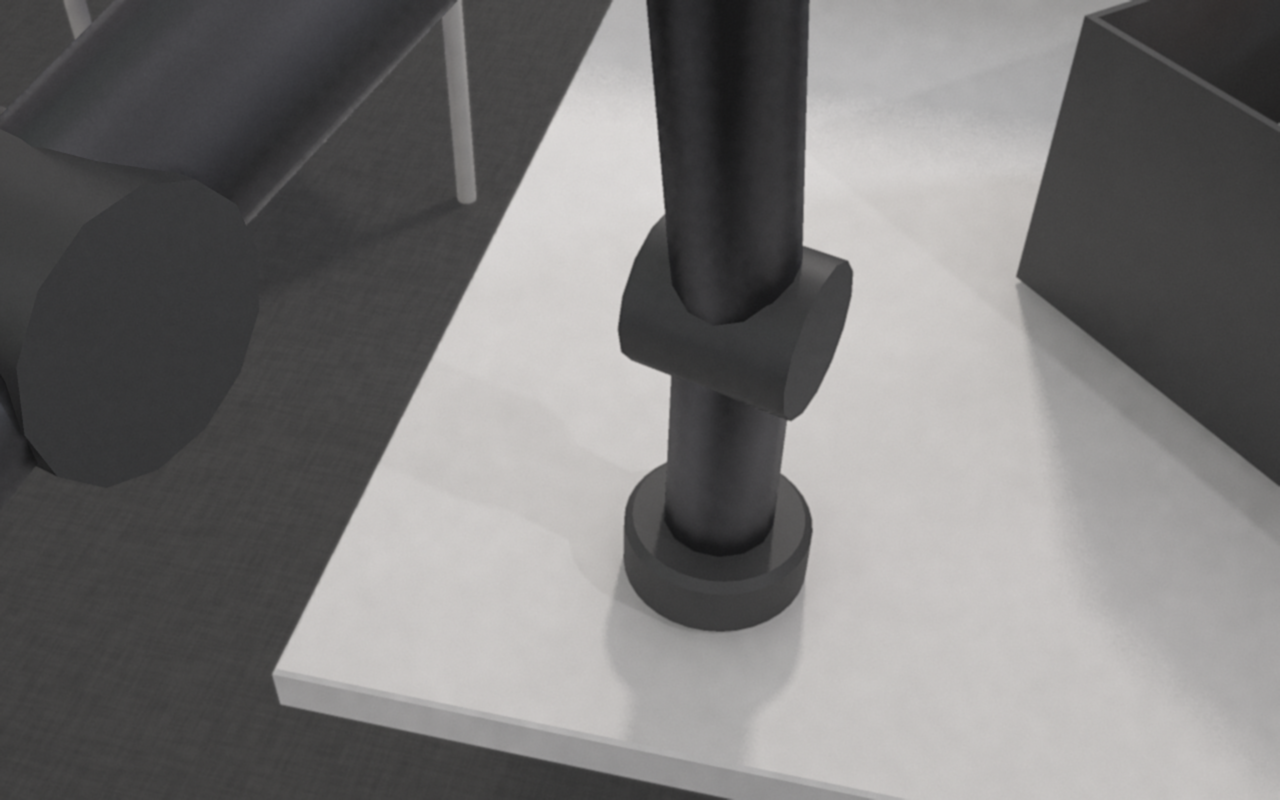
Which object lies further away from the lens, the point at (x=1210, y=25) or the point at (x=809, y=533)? the point at (x=1210, y=25)
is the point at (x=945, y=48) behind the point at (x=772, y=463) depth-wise yes
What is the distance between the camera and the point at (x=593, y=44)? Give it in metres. about 1.018 m
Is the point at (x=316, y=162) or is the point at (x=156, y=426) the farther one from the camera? the point at (x=316, y=162)
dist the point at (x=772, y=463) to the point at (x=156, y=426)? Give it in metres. about 0.335 m
